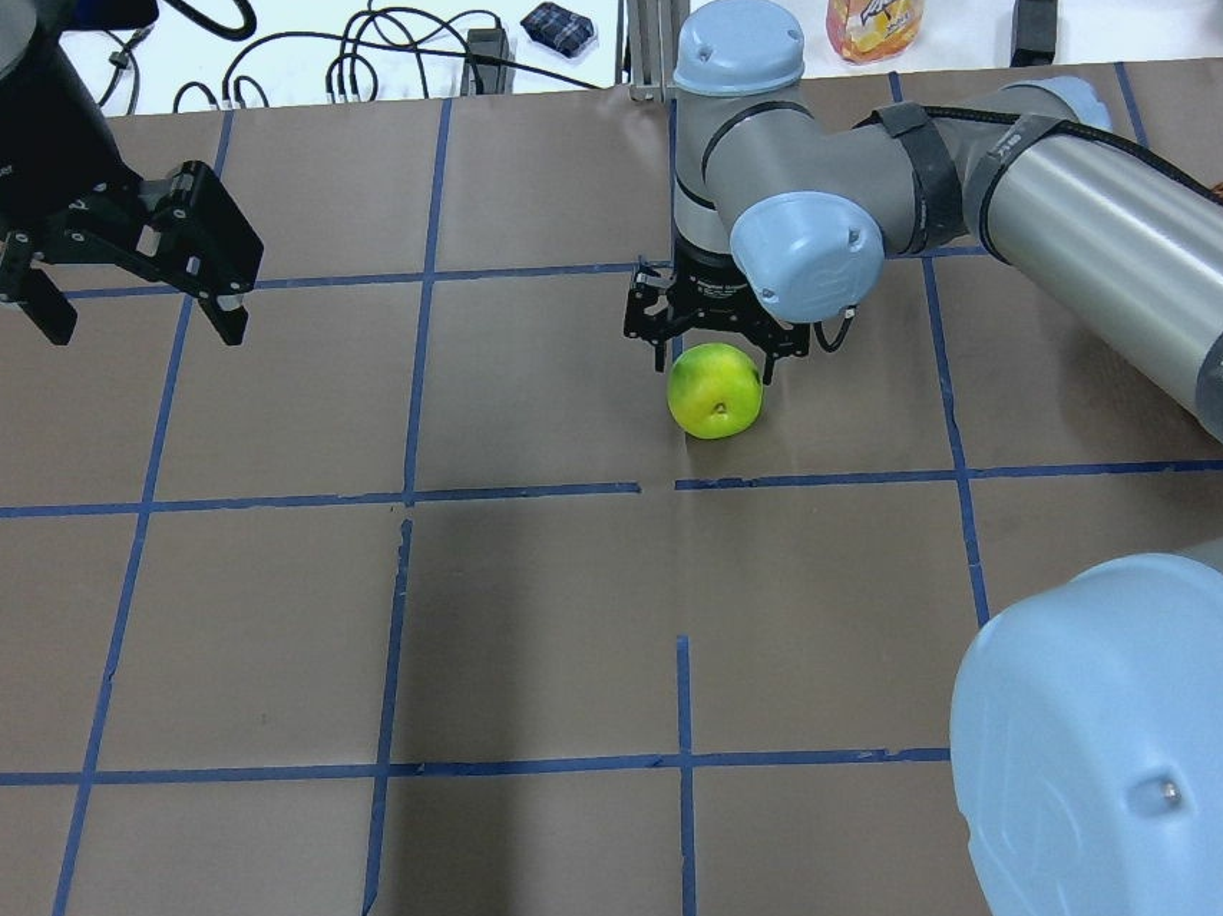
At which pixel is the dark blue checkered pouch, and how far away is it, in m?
(561, 32), 1.207 m
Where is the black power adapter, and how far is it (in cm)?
(1034, 7), 117.4 cm
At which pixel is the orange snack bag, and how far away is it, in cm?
(865, 23), 114.7 cm
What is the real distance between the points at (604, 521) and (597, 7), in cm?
72.4
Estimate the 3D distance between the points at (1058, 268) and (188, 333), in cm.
82.1
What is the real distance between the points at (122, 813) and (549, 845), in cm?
34.4
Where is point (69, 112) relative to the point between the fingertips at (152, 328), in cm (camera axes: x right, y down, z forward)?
3.4, -6.2, -13.1
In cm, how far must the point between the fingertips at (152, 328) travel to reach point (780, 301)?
33.6
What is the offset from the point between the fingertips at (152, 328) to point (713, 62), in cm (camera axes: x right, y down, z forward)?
29.6, -16.1, 5.0
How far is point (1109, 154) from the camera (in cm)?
49.1
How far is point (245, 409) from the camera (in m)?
0.942
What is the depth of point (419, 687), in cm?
82.4
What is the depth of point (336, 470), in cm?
90.7
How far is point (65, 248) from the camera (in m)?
0.453
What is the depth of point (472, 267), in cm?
99.5
